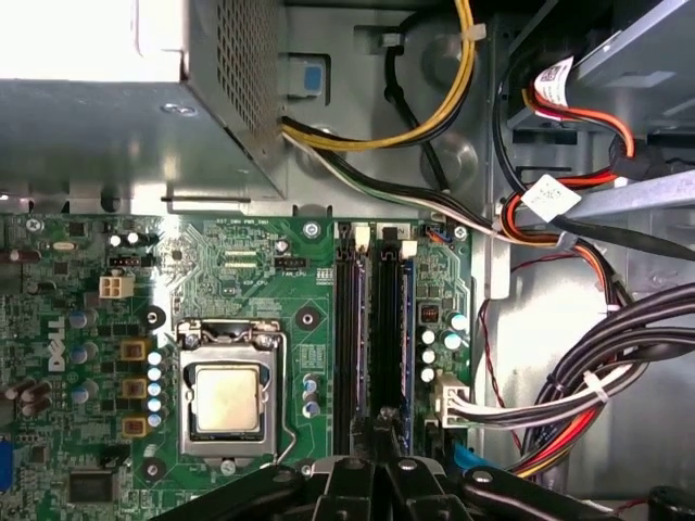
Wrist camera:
[request] How far back from the lens is the point at (x=508, y=384)?
[A] 0.672 m
[B] 1.149 m
[C] 0.230 m
[D] 0.394 m
[reply] [C] 0.230 m
[request] i need the depth for the processor socket near (x=228, y=396)
[A] 0.204 m
[B] 0.350 m
[C] 0.601 m
[reply] [A] 0.204 m
[request] What depth would a depth sensor at the camera report for the green motherboard near (x=249, y=271)?
[A] 0.209 m
[B] 0.359 m
[reply] [A] 0.209 m
